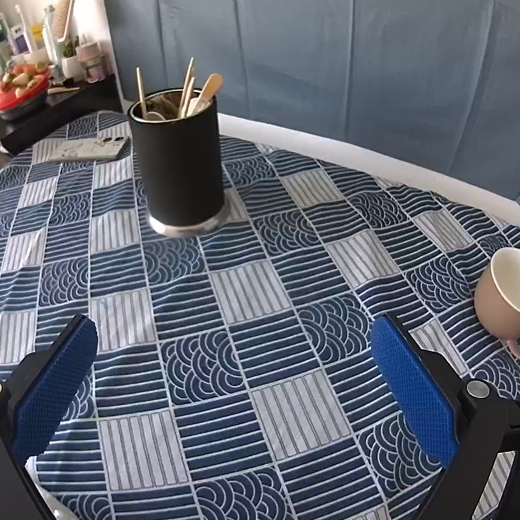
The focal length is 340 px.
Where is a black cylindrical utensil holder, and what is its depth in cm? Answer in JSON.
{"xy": [179, 153], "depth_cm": 37.5}
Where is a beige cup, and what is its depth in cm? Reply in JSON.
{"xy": [514, 292], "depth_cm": 29.3}
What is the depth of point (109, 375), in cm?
30.5
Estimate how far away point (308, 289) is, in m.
0.374
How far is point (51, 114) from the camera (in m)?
0.693
